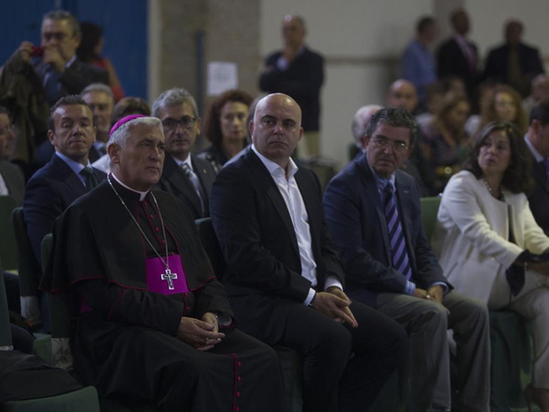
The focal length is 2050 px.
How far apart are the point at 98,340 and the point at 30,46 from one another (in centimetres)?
445

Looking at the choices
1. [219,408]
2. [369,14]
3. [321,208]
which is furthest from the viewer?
[369,14]

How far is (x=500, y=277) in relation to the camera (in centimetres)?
920

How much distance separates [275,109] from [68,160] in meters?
0.96

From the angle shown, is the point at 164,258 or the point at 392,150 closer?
the point at 164,258

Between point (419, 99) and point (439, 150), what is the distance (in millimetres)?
4970

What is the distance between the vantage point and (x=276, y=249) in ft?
25.8

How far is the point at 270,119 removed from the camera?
26.3 ft

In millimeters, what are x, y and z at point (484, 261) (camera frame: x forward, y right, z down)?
(9265, 949, 250)

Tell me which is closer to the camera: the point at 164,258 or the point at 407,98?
the point at 164,258

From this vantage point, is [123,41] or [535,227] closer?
[535,227]

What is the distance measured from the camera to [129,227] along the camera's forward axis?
7.05m

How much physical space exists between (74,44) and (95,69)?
0.92ft

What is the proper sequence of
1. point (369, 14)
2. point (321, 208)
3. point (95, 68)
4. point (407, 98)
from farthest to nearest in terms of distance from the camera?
point (369, 14), point (407, 98), point (95, 68), point (321, 208)

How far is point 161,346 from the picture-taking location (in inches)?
262

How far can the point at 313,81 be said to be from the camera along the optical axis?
16136 millimetres

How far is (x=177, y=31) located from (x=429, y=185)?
4984mm

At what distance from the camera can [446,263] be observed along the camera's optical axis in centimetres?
952

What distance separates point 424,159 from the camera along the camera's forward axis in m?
13.0

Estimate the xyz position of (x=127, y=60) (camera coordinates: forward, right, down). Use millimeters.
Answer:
(16835, -1204, -1191)

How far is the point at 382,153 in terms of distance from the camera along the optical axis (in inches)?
342

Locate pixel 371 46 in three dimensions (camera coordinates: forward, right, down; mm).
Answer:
(20085, 948, -1562)

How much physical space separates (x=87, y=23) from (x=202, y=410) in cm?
789
